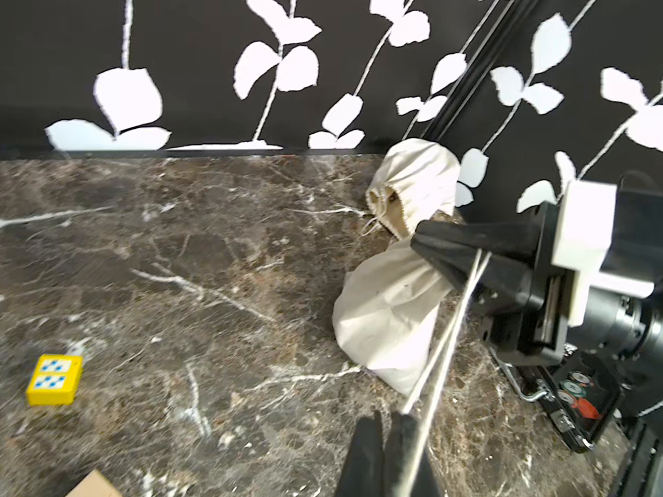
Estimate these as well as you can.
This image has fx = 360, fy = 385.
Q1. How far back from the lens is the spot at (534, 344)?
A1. 215 mm

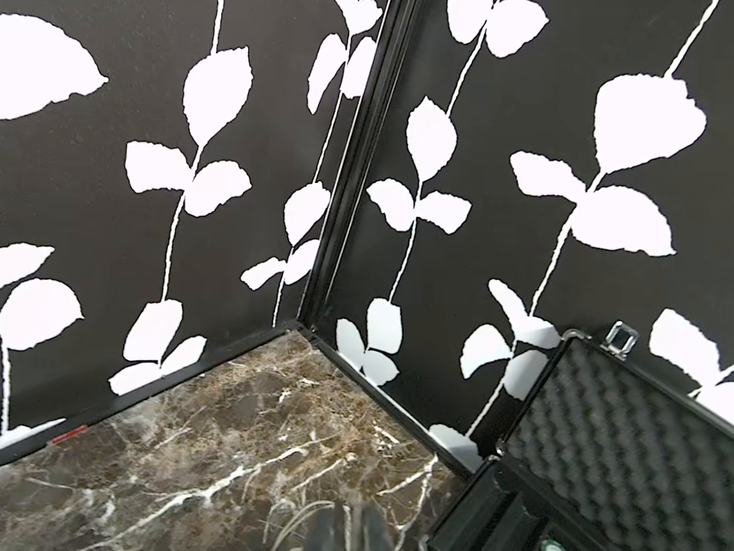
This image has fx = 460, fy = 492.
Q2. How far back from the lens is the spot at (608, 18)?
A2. 507 mm

